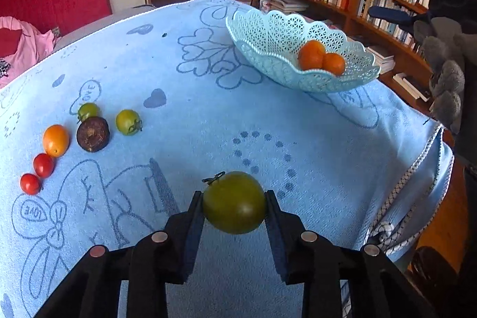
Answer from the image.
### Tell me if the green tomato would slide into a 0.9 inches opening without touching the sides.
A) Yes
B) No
B

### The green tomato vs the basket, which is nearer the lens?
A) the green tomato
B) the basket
A

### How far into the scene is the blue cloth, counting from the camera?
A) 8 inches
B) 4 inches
A

